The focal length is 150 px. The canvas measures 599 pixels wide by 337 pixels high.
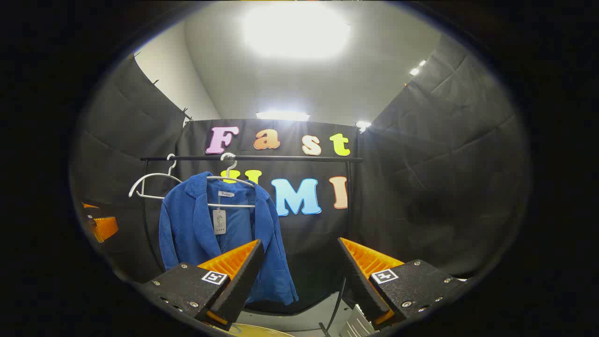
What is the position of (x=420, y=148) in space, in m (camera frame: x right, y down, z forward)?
(0.618, -0.137, 0.586)

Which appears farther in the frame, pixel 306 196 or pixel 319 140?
pixel 319 140

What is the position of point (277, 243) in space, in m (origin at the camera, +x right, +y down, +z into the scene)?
(-0.086, 0.303, 0.506)

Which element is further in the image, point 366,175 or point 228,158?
point 366,175

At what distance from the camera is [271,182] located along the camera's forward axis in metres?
1.10

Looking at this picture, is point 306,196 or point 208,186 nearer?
point 208,186

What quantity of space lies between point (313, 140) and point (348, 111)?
7.269 ft

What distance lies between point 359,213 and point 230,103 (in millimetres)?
2950

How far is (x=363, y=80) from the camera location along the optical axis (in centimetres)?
201.0

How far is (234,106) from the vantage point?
253.3 centimetres

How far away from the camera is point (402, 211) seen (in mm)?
699

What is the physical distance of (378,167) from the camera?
1019mm

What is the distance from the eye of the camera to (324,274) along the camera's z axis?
0.86 metres

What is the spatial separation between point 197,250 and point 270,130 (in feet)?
4.03

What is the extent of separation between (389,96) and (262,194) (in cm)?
323.0

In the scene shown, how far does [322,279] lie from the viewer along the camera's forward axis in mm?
844

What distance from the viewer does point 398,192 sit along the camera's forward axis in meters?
0.77
